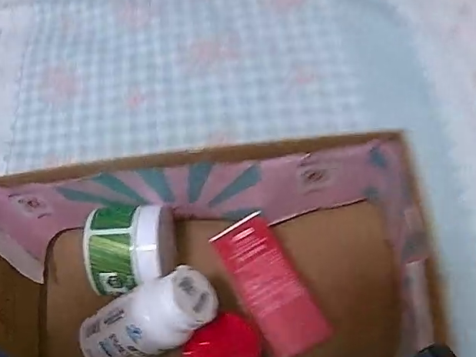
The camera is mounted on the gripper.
The white bottle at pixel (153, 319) is the target. Which way does the cardboard box at pixel (341, 249) have to move in the image to reach it, right or left?
left

in the image, relative to the cardboard box at pixel (341, 249), is the red packet left or right?
left

If the robot picked up the cardboard box at pixel (341, 249) and carried it over to the white bottle, would it move up or down in the image?
down

Is the red packet too wide to fit between gripper fingers opened all the way to 1.9 cm? Return a boolean.
True

Is the white bottle narrow enough to grasp if the fingers open to 7 cm? Return a boolean.
True

